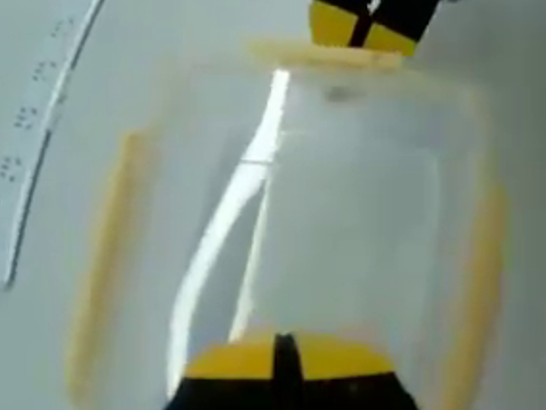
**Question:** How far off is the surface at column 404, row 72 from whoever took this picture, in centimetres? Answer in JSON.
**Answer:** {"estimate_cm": 21.9}

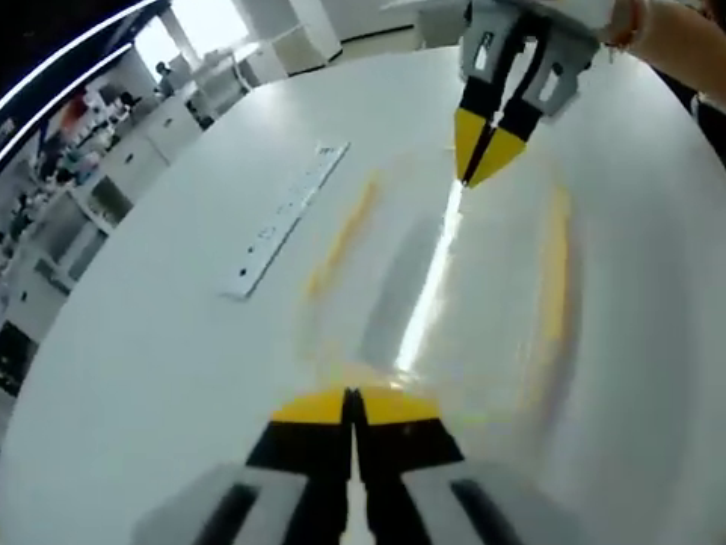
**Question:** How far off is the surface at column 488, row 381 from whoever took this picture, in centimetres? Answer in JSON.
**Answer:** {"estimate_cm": 19.8}

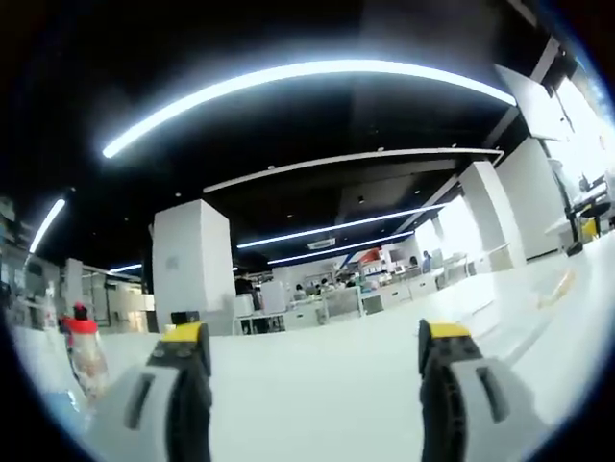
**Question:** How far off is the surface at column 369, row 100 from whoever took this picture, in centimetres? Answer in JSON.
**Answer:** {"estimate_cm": 223.3}

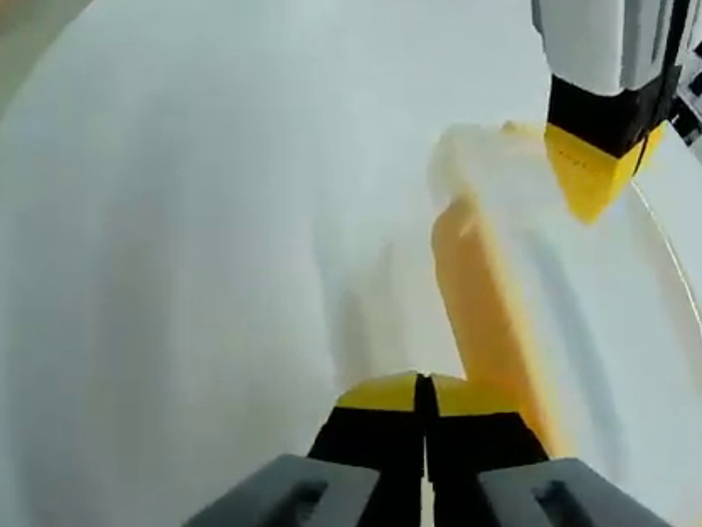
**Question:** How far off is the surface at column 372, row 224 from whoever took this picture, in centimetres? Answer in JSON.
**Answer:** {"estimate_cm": 18.8}

